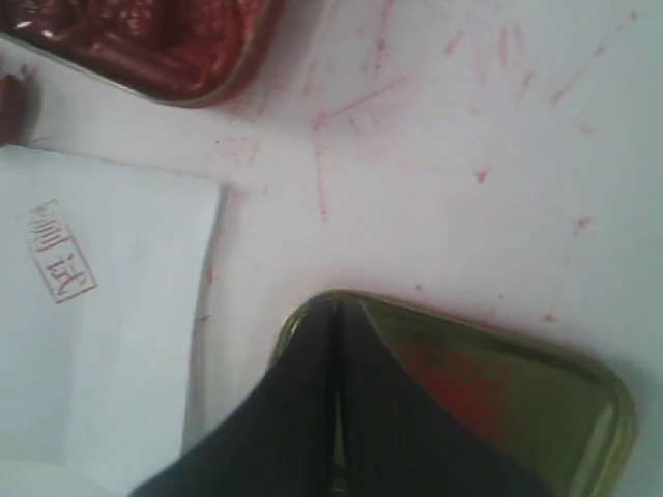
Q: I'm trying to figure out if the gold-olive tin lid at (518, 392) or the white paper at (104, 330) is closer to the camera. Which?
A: The gold-olive tin lid at (518, 392) and the white paper at (104, 330) differ in depth, and the closer of them is the gold-olive tin lid.
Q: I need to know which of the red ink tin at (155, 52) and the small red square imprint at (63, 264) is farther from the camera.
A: Comparing how far the red ink tin at (155, 52) and the small red square imprint at (63, 264) are from the camera, the farther is the small red square imprint.
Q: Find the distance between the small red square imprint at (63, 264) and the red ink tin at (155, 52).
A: Taking depth into account, the small red square imprint at (63, 264) and the red ink tin at (155, 52) are 9.5 cm apart.
